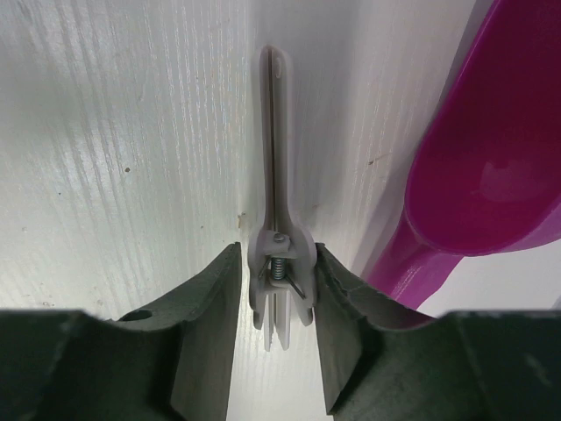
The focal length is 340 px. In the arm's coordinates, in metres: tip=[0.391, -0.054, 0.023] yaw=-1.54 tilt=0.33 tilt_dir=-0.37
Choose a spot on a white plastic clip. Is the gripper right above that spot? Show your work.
White plastic clip: at (281, 253)
Going straight down, the gripper lands at: (276, 250)
Offset right in the image ~ 0.001 m
Offset up in the image ~ 0.009 m
Image right, in the arm's axes = (cos(yaw), sin(yaw)) = (cos(-1.54), sin(-1.54)) = (0.031, -1.000)
Image up, in the arm's axes = (-sin(yaw), cos(yaw)) = (1.000, 0.031)
Move = offset right * image right + offset up * image up = 0.001 * (0.031, -1.000) + 0.009 * (1.000, 0.031) = (0.009, -0.001) m
Goal = tip + move = (0.391, -0.054) + (0.009, -0.001) = (0.400, -0.055) m
Distance to move = sqrt(0.009**2 + (-0.001)**2) = 0.009 m
Lined up (within 0.02 m)? 0.009 < 0.02, so yes
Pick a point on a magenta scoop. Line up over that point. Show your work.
Magenta scoop: at (484, 190)
Going straight down, the gripper lands at: (276, 250)
Offset right in the image ~ 0.069 m
Offset up in the image ~ 0.038 m
Image right, in the arm's axes = (cos(yaw), sin(yaw)) = (cos(-1.54), sin(-1.54)) = (0.031, -1.000)
Image up, in the arm's axes = (-sin(yaw), cos(yaw)) = (1.000, 0.031)
Move = offset right * image right + offset up * image up = 0.069 * (0.031, -1.000) + 0.038 * (1.000, 0.031) = (0.040, -0.068) m
Goal = tip + move = (0.391, -0.054) + (0.040, -0.068) = (0.431, -0.122) m
Distance to move = sqrt(0.040**2 + (-0.068)**2) = 0.079 m
Lined up before the move (within 0.02 m)? 0.079 >= 0.02, so no
